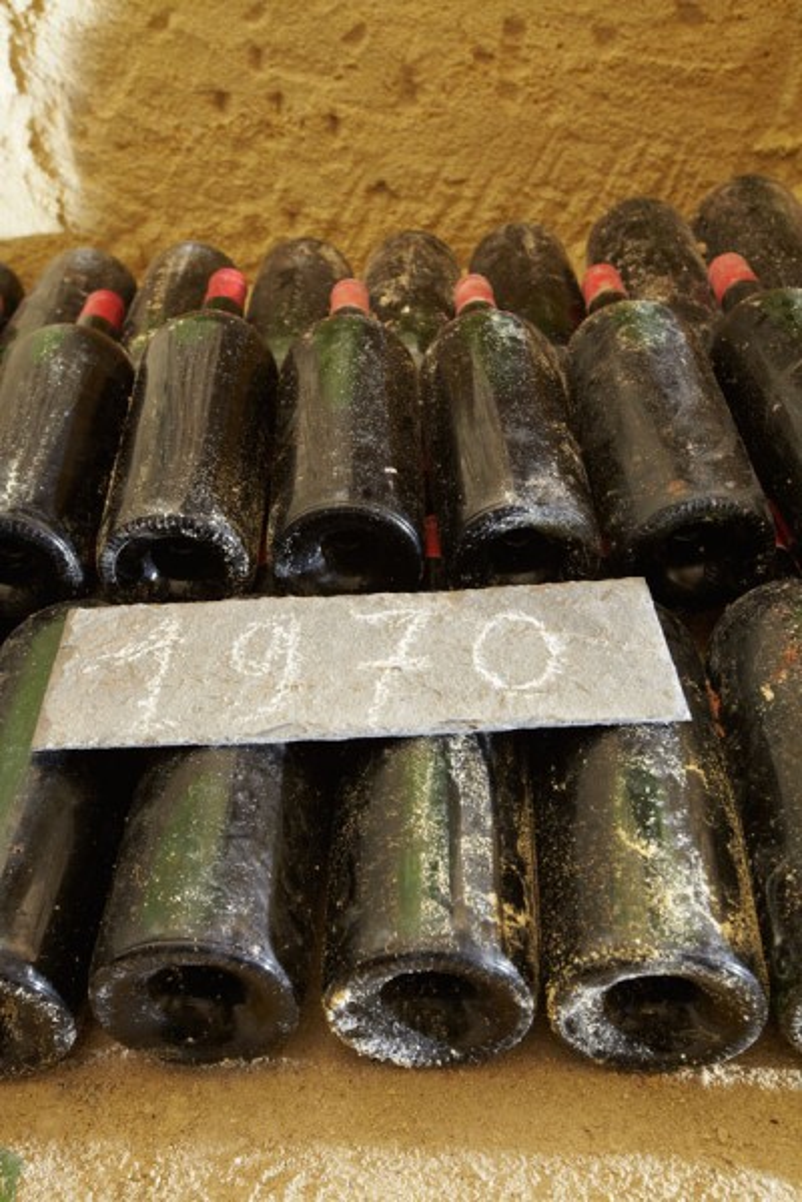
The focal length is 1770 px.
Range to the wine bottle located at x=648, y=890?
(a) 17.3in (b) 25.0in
b
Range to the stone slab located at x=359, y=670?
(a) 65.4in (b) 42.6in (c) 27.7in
c
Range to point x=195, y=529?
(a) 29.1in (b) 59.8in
a
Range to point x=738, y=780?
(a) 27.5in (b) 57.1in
a
